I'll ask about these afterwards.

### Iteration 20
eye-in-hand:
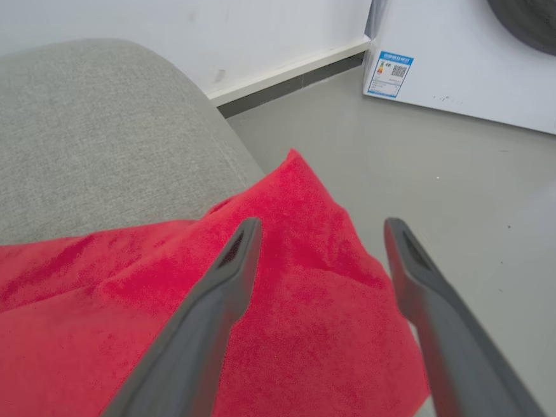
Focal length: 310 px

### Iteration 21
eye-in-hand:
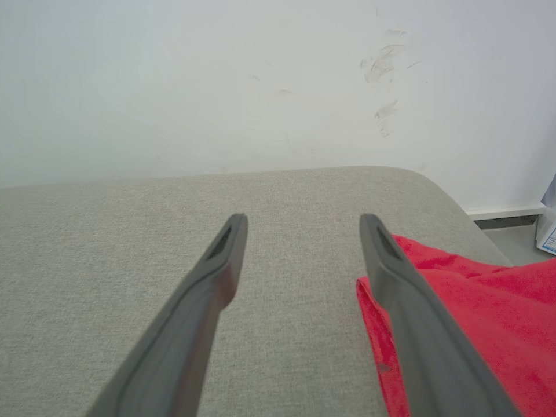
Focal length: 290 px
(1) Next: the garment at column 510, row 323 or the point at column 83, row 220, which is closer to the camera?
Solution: The garment at column 510, row 323.
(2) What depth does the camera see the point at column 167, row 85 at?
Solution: Around 52.3 centimeters.
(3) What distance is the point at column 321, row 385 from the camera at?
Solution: Around 18.3 centimeters.
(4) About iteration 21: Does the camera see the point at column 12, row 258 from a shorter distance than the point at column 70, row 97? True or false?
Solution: True.
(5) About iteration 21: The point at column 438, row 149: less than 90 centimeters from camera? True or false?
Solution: True.
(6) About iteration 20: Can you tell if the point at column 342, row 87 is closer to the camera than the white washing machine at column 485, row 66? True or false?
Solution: False.
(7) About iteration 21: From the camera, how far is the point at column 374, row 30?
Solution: Around 47.5 centimeters.
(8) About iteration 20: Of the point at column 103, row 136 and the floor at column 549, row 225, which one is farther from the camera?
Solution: The floor at column 549, row 225.
